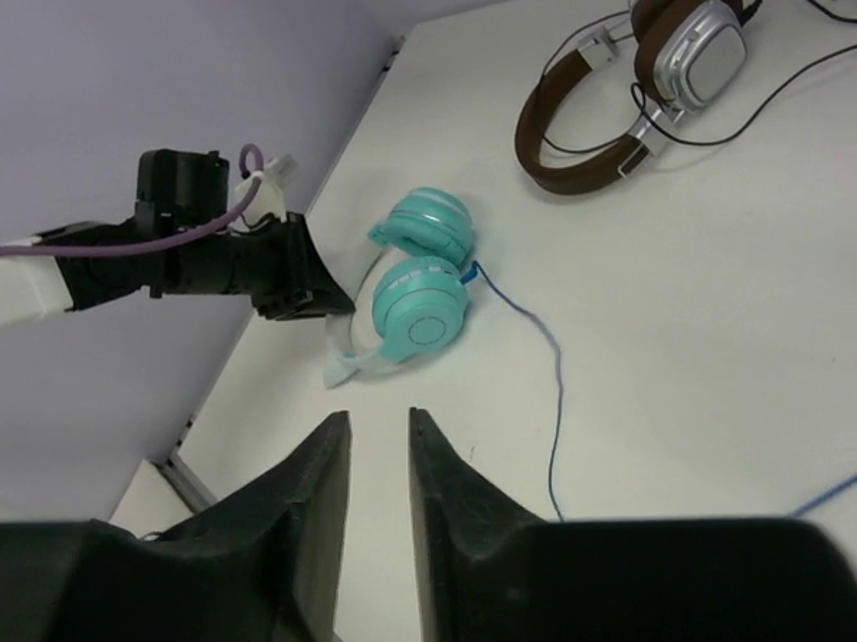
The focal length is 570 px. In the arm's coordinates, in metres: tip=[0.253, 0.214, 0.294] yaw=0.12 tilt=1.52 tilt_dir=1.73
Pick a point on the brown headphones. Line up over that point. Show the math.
Brown headphones: pixel (692, 51)
Going straight down, the gripper lands at: (690, 600)
Error right in the picture ≈ 0.127 m
Error up in the picture ≈ 0.335 m
Picture right, in the arm's axes = (cos(yaw), sin(yaw)) = (cos(0.12), sin(0.12)) = (0.993, 0.120)
Picture up, in the arm's axes = (-sin(yaw), cos(yaw)) = (-0.120, 0.993)
Move = error right · picture right + error up · picture up = 0.127 · (0.993, 0.120) + 0.335 · (-0.120, 0.993) = (0.086, 0.348) m
Goal = tip + move = (0.253, 0.214) + (0.086, 0.348) = (0.339, 0.562) m
Length of the move = √(0.086² + 0.348²) = 0.358 m
Already lined up (within 0.02 m)? 0.358 ≥ 0.02, so no
